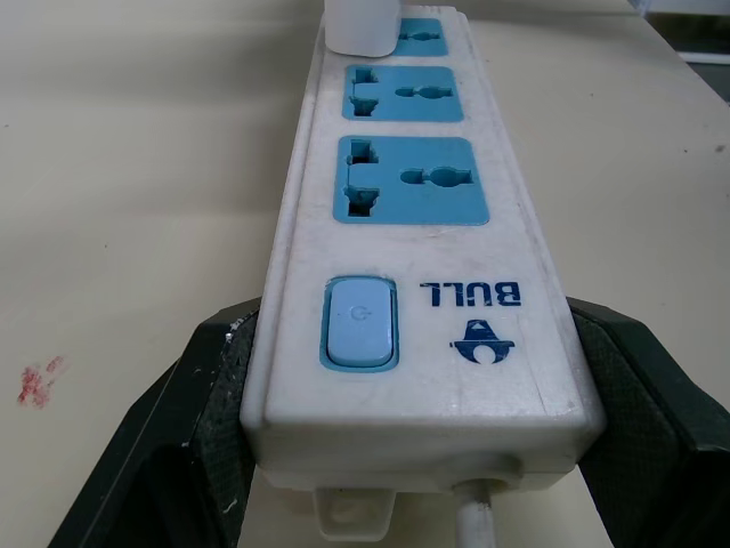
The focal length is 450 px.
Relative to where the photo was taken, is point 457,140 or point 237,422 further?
point 457,140

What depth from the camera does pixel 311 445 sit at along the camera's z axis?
6.8cm

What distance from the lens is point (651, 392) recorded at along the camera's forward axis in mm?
61

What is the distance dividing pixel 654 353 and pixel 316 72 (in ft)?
0.381

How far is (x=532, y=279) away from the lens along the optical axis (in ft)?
0.270

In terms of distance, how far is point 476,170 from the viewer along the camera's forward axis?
104 mm

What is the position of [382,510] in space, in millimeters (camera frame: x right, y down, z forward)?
(3, 43, 82)

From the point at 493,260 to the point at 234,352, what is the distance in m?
0.049

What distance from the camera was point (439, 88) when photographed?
129 millimetres

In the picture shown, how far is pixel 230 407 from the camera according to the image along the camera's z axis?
6.7 cm

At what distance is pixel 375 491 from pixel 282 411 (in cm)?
2.6

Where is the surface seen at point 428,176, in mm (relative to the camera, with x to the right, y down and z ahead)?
(14, -23, 103)

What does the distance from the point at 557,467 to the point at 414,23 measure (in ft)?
0.483

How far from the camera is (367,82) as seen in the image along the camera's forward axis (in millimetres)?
135

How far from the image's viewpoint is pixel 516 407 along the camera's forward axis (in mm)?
67

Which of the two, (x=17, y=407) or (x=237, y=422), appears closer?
(x=237, y=422)

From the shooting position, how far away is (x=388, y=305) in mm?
78

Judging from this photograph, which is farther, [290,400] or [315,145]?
[315,145]

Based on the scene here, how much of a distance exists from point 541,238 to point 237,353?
6.3 cm

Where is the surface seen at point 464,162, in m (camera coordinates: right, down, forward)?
(0.024, -0.027, 0.106)
